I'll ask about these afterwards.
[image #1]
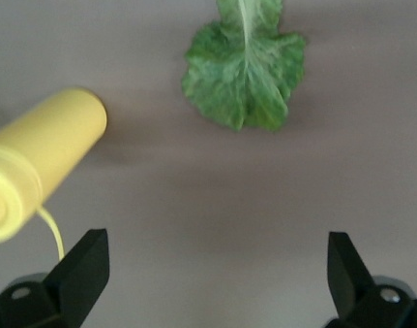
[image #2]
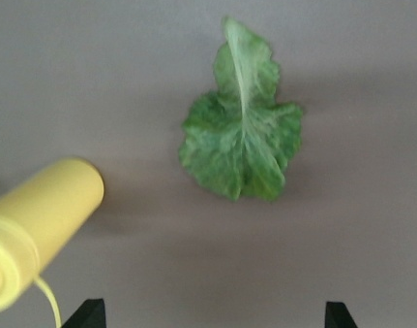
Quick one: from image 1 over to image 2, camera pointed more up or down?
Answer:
up
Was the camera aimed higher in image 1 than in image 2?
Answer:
no
